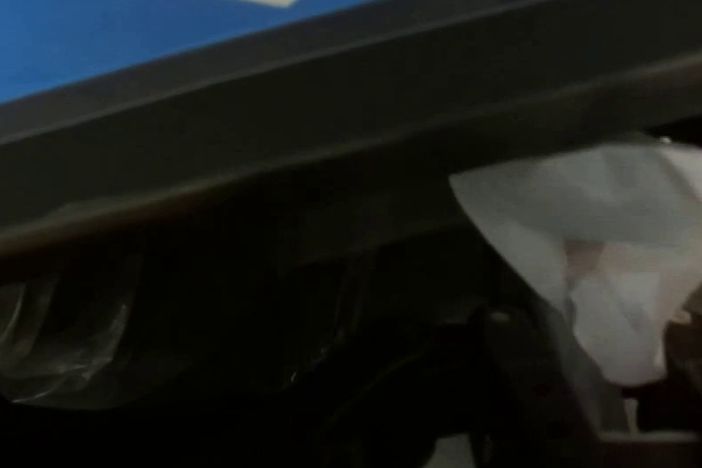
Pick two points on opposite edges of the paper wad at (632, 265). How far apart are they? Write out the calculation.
True size ≈ 4.4 cm
Edges: (602, 144), (661, 378)
Size in pixels = √((661 − 602)² + (378 − 144)²) = 241 px
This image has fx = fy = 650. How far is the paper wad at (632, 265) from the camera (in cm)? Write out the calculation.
Distance = focal length × true size / size in pixels = 650 × 4.4 / 241 = 11.9 cm
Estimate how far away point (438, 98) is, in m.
0.10
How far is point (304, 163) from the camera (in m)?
0.10
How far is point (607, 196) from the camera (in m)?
0.11
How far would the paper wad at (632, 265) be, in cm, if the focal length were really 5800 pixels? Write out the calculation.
Distance = focal length × true size / size in pixels = 5800 × 4.4 / 241 = 105.9 cm
